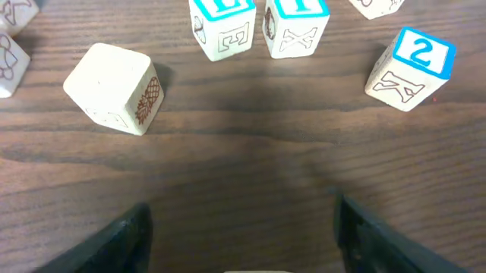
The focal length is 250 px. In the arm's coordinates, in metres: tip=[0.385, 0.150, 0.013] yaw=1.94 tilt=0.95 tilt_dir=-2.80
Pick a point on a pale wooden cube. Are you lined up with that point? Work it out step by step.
Pale wooden cube: at (112, 83)
Where the gripper would land if lowered vertically: (238, 233)
Gap right in the picture ≈ -0.058 m
Gap up in the picture ≈ 0.056 m
Picture right, in the arm's axes = (cos(yaw), sin(yaw)) = (cos(1.94), sin(1.94)) = (-0.361, 0.933)
Picture up, in the arm's axes = (-sin(yaw), cos(yaw)) = (-0.933, -0.361)
Move = gap right × picture right + gap up × picture up = -0.058 × (-0.361, 0.933) + 0.056 × (-0.933, -0.361) = (-0.031, -0.074) m
Goal = tip + move = (0.385, 0.150) + (-0.031, -0.074) = (0.354, 0.076) m
Length of the move = √((-0.031)² + (-0.074)²) = 0.080 m
Lined up (within 0.02 m)? 0.080 ≥ 0.02, so no
